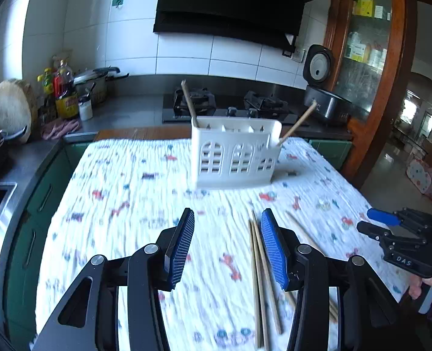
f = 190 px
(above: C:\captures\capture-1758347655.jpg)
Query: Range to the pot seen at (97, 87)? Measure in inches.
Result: 29.6 inches.
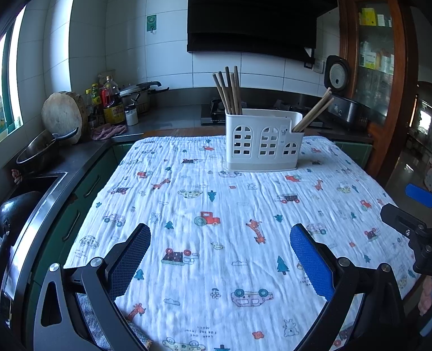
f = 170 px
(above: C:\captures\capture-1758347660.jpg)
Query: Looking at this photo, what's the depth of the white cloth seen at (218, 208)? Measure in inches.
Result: 12.6 inches.
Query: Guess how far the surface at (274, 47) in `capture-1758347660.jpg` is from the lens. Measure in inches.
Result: 34.6 inches.
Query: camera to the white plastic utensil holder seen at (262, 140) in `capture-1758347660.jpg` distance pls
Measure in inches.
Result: 14.9 inches.
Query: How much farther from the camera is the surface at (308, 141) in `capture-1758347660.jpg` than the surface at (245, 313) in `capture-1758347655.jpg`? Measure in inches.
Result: 15.1 inches.
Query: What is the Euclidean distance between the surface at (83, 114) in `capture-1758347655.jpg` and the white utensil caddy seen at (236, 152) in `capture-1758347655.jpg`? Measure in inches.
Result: 28.6 inches.
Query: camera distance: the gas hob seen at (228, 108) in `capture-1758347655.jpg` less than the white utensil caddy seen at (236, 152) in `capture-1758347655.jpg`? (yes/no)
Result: No.
